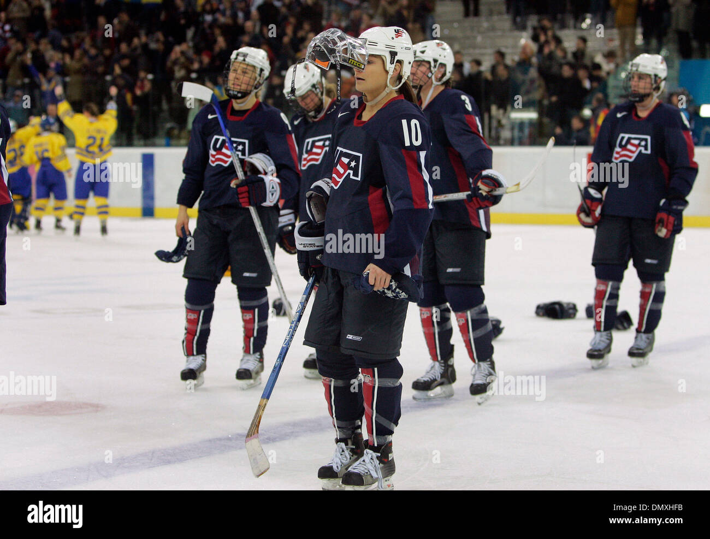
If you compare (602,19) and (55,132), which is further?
(602,19)

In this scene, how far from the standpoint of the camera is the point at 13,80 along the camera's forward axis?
54.9 feet

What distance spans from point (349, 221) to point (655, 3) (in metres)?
11.9

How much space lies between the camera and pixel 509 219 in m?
13.1

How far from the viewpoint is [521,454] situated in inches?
125

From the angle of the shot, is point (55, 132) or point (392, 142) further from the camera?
point (55, 132)

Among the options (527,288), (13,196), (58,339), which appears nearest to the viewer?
(58,339)

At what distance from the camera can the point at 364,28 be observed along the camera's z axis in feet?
48.1

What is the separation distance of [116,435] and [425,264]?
1532mm

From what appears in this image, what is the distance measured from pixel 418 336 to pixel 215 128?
1903 mm

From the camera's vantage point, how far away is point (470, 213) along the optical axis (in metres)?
3.98

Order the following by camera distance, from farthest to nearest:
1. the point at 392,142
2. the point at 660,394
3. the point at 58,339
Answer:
1. the point at 58,339
2. the point at 660,394
3. the point at 392,142

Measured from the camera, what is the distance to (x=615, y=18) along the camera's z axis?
14219 mm

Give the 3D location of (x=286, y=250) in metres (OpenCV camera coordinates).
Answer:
(-0.31, -0.09, 4.19)

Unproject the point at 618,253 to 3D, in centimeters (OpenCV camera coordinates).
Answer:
(137, -8, 479)

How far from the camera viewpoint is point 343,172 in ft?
9.16

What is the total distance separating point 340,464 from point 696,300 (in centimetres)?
466

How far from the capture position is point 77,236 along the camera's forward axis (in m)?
11.6

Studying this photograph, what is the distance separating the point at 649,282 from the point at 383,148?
106 inches

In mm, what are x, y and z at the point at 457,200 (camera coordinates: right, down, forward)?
(441, -298, 3971)

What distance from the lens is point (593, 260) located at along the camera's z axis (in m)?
4.88

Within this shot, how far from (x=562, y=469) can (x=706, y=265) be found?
627 centimetres

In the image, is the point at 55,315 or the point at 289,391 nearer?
the point at 289,391
